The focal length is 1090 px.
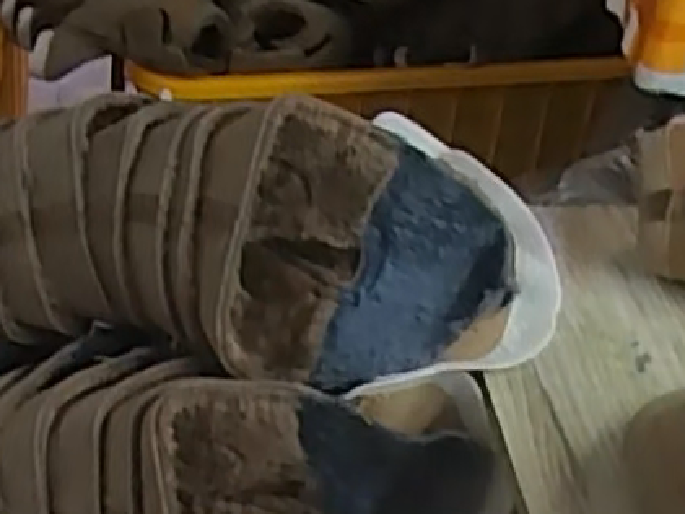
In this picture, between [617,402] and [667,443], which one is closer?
[667,443]

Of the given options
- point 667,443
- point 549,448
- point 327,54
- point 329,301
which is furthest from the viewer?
point 327,54

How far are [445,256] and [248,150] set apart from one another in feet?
0.506

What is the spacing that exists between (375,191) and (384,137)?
0.037 m

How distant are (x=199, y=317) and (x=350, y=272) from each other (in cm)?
11.0

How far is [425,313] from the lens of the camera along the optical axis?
74.8cm

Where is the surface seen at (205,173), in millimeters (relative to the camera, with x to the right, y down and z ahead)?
(-93, -57, 736)

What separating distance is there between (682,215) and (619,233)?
118mm

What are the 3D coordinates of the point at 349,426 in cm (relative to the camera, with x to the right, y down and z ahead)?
(0.4, 10.7, 68.9)

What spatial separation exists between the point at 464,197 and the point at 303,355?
0.501ft

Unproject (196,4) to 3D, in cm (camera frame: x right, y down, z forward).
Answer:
(-17.8, -30.8, 131.7)

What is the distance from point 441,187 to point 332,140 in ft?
0.262

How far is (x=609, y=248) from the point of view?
89.0 cm

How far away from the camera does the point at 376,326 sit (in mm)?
744

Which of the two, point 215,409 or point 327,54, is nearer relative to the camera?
point 215,409

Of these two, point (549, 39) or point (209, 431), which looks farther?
point (549, 39)

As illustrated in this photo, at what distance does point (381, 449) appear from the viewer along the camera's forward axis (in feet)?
2.294

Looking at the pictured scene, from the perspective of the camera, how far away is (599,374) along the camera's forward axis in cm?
74.5

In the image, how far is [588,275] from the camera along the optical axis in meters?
0.820

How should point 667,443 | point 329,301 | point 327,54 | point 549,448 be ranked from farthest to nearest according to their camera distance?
point 327,54 → point 329,301 → point 549,448 → point 667,443

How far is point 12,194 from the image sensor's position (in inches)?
30.37

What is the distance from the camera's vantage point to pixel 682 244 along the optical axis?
786mm

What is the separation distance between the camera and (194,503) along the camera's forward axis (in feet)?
2.484
